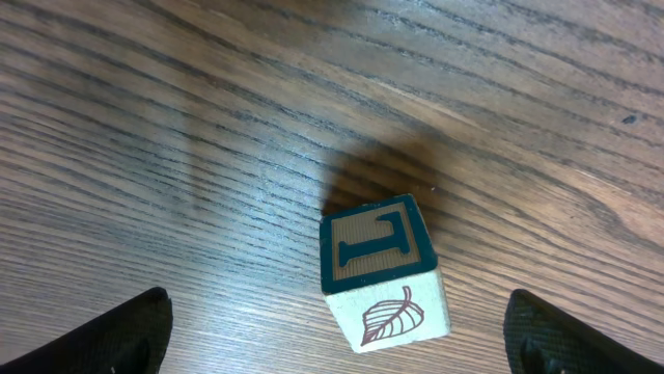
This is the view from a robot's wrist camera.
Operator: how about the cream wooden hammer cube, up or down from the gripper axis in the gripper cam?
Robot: up
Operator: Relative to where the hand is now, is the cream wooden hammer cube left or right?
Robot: right
